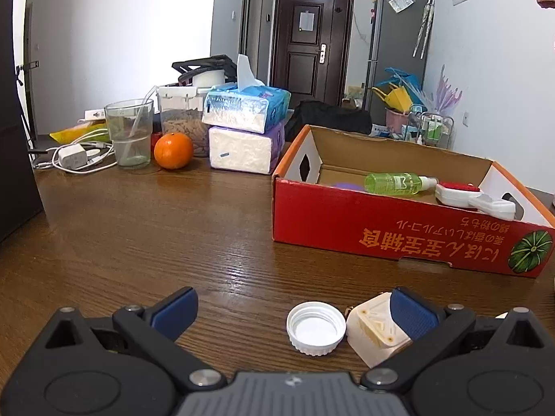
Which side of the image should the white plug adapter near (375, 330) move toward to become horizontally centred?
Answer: left
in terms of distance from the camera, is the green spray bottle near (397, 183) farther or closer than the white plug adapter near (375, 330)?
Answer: farther
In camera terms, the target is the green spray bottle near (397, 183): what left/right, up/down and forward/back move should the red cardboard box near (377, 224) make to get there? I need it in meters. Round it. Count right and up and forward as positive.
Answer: [+0.07, +0.05, +0.13]
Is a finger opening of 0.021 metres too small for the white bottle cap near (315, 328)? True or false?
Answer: true
